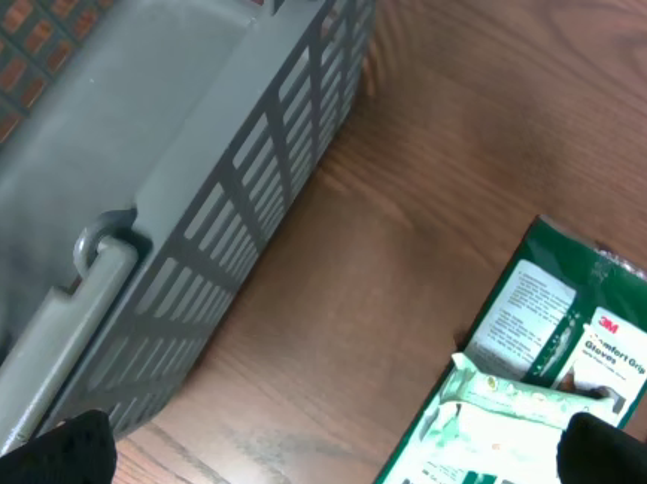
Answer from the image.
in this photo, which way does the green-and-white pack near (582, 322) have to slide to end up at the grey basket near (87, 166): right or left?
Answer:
left
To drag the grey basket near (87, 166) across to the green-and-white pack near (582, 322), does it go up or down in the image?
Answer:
down
